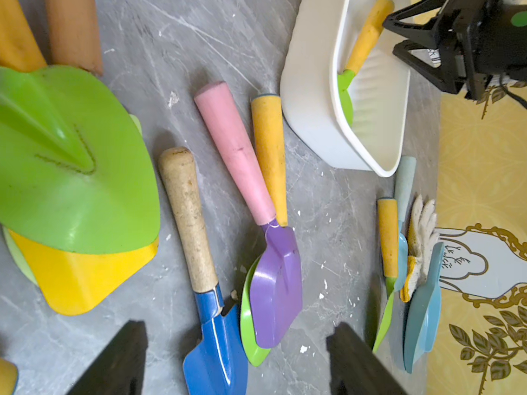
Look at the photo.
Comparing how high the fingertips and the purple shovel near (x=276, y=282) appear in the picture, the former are lower.
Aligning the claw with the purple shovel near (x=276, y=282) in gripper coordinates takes 3.6cm to the right and 9.4cm down.
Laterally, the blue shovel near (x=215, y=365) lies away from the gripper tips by 1.0cm to the left.
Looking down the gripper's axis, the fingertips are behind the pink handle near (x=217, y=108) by 14.3cm.
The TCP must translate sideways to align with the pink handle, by 0.8cm to the left.
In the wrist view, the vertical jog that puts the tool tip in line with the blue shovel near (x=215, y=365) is 13.0cm down.
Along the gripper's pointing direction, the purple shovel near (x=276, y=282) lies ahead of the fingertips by 11.0cm.
